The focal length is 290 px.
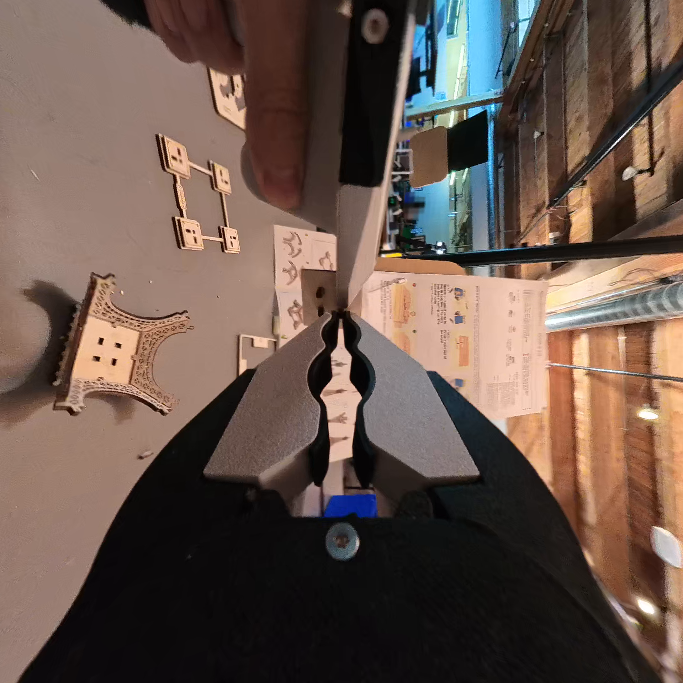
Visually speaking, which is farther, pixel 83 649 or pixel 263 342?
pixel 263 342

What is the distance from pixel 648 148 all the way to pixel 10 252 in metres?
5.221

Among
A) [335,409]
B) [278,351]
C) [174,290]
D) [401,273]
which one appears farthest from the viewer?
[401,273]

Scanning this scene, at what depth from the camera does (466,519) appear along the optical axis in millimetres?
56

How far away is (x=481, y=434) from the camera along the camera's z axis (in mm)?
73

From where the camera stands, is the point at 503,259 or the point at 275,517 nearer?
the point at 275,517

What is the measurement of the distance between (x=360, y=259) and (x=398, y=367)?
53 mm

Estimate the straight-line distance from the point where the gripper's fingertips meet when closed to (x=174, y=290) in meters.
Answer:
0.163

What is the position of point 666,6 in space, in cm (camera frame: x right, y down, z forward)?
(305.1, -313.8, 268.8)

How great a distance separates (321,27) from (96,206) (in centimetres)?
17.5

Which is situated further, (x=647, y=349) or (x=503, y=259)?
(x=647, y=349)

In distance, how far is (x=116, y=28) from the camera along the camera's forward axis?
0.627ft

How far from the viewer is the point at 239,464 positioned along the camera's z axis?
6.6cm

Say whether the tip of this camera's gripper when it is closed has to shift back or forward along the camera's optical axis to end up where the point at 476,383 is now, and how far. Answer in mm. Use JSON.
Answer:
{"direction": "forward", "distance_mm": 418}

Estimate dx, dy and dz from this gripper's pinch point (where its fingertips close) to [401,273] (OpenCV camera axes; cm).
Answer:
(11.1, -11.2, 37.8)

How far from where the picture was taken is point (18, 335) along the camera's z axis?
0.142 meters

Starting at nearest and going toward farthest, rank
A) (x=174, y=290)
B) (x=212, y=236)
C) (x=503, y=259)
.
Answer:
(x=174, y=290)
(x=212, y=236)
(x=503, y=259)

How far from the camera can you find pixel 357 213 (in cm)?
10.5

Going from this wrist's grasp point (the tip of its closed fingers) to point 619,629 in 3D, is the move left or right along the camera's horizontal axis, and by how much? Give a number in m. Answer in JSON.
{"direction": "right", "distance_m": 0.043}

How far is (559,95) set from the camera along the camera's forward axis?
16.256ft

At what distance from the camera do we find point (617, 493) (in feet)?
12.050

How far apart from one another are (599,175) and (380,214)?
18.122 ft

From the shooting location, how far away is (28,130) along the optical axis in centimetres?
14.7

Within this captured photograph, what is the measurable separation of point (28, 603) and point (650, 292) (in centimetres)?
335.8

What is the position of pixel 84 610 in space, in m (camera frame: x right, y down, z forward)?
(-0.040, 0.042, 0.045)

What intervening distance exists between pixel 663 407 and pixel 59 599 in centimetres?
400.2

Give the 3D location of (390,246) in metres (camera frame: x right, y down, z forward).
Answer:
(0.312, -0.609, 1.841)
